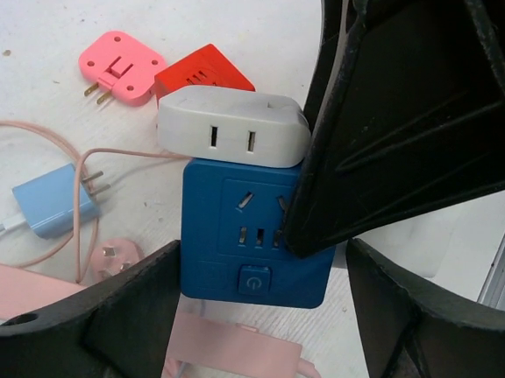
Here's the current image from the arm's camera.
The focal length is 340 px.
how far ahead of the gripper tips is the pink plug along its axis about 204 mm
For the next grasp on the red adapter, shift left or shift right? left
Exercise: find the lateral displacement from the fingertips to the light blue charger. 157 mm to the left
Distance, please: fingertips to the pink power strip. about 103 mm
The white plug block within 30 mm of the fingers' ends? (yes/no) no
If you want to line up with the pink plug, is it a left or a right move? left
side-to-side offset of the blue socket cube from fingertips 5 mm to the left
